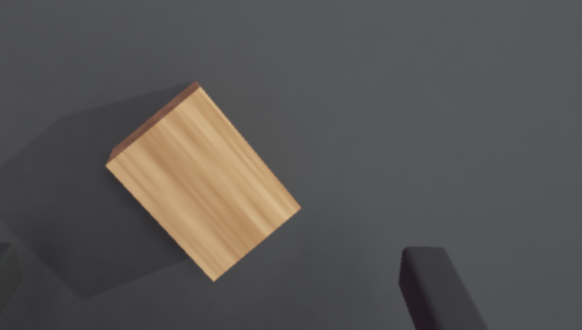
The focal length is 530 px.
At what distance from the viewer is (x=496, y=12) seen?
16.6cm

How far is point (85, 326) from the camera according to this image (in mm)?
158

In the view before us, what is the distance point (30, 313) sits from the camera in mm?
153

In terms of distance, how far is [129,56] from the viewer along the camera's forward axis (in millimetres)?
143

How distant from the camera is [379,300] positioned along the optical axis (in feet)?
0.590

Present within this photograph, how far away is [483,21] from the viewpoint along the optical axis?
165 mm

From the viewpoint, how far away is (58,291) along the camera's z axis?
0.505 feet

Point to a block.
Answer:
(202, 181)
